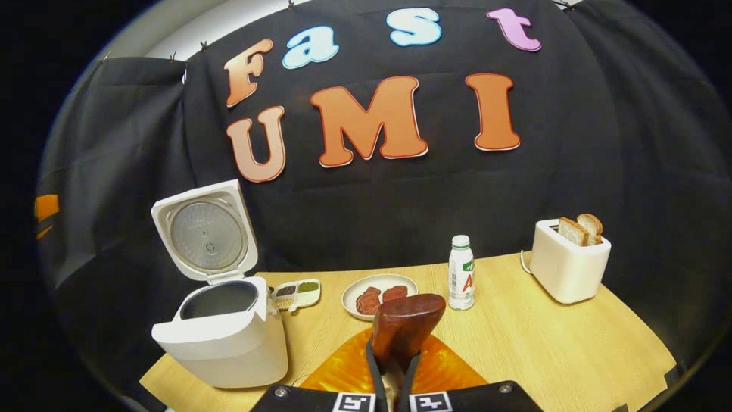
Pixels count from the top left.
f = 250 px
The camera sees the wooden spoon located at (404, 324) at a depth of 8.9 cm.
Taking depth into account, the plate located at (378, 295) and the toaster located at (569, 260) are 47.2 cm apart.
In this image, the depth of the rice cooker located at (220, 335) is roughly 24.6 cm.
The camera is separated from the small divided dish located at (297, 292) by 67.9 cm.
